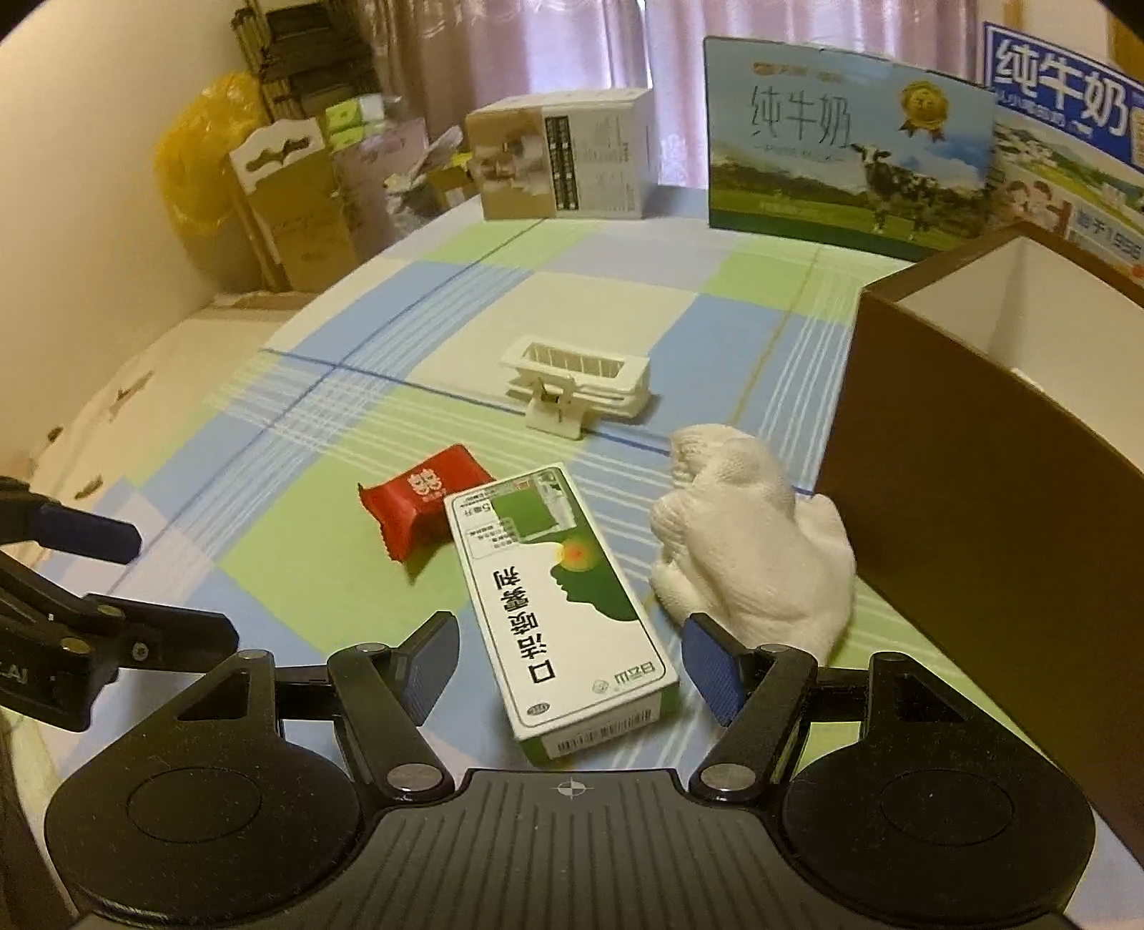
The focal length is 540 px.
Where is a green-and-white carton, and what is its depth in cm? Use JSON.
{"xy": [581, 669], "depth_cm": 16.4}
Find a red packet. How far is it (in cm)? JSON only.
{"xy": [407, 505], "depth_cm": 23.2}
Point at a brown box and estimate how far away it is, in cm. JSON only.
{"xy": [983, 466], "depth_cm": 12.9}
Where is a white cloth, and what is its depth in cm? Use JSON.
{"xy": [764, 560], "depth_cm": 16.5}
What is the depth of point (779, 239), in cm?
44.6
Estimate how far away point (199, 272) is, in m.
1.254
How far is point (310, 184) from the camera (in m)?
0.929
